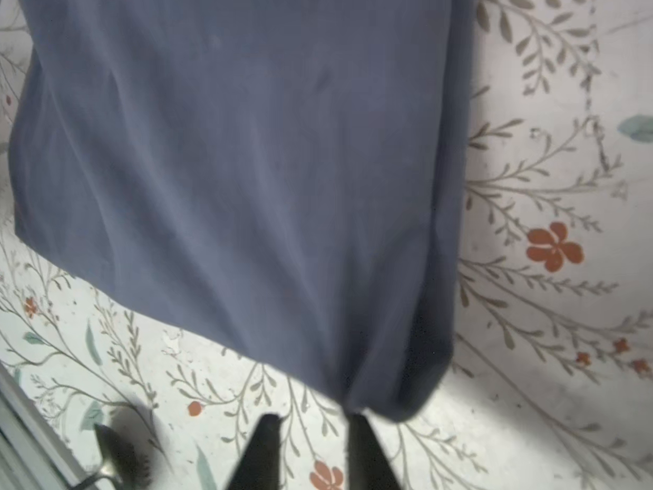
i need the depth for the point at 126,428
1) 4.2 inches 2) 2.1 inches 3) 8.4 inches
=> 3) 8.4 inches
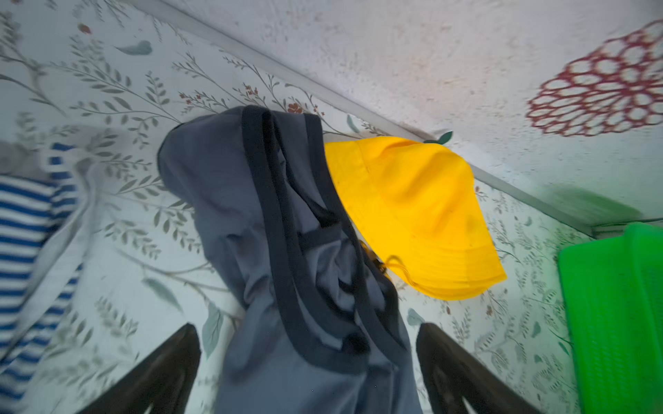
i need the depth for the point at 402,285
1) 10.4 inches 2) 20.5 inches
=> 1) 10.4 inches
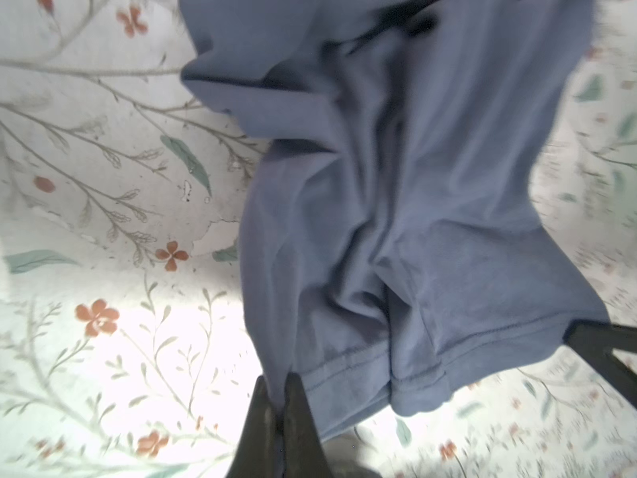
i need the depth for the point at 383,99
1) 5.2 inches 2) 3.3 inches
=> 1) 5.2 inches
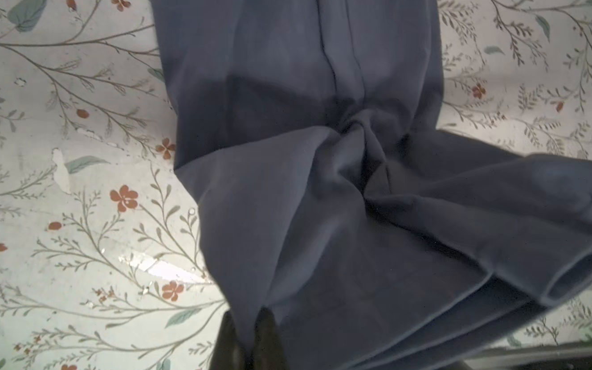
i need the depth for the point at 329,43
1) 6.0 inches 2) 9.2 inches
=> 2) 9.2 inches
